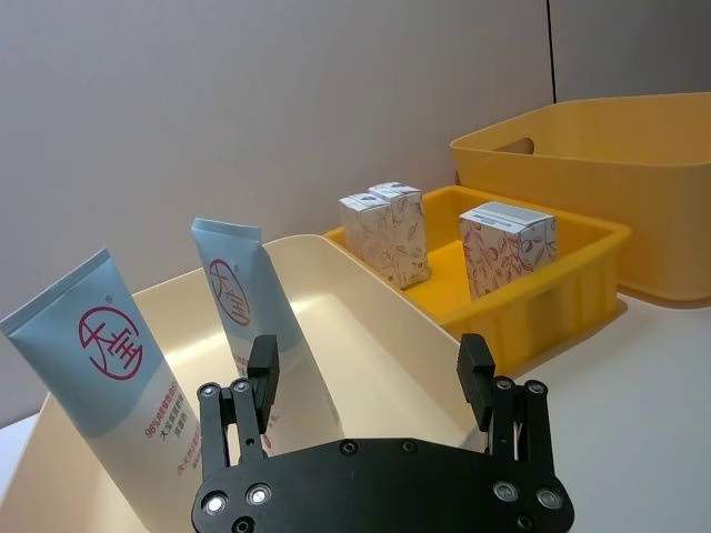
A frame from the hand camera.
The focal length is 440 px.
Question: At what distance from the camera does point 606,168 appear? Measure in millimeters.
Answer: Depth: 329 millimeters.

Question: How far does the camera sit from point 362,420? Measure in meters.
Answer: Around 0.317 meters.

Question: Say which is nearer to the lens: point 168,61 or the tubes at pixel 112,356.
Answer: I'd say the tubes at pixel 112,356.

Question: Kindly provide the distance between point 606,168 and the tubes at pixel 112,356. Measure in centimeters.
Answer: Looks like 35.0 centimeters.

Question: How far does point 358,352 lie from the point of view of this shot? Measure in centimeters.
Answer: It's roughly 39.3 centimeters from the lens.

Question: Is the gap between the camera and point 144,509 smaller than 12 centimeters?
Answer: no

